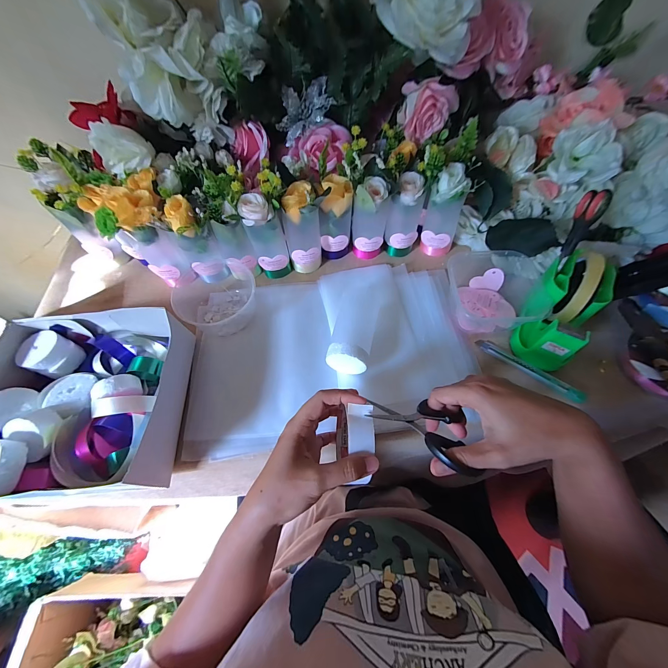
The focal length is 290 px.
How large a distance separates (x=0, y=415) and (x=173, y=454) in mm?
194

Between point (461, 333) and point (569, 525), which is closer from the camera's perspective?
point (569, 525)

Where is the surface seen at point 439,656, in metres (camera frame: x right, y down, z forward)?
(0.074, 0.228, 0.206)

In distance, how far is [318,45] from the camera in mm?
379

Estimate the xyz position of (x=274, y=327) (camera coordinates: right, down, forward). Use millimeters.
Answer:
(-89, -9, 434)

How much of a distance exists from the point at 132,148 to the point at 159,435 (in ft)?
1.158

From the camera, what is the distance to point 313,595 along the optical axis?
9.29 inches

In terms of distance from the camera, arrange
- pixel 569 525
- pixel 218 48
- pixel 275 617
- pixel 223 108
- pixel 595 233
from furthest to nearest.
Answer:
pixel 595 233, pixel 223 108, pixel 218 48, pixel 569 525, pixel 275 617

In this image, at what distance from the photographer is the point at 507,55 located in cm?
37.7

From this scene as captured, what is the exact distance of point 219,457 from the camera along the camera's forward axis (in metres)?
0.350

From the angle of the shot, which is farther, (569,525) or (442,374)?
(442,374)

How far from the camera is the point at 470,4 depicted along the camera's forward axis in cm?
29.5

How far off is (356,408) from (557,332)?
254 millimetres

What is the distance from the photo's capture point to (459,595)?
0.245 meters

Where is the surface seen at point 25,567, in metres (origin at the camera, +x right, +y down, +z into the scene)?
(-0.677, 0.512, 0.639)

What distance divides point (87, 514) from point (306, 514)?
43.0 centimetres

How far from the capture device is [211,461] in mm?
348

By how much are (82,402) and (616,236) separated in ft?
2.603

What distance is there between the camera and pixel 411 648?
0.210 metres

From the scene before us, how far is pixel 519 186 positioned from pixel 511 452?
1.390 ft

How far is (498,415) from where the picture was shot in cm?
25.1

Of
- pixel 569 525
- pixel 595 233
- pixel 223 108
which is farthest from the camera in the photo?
pixel 595 233
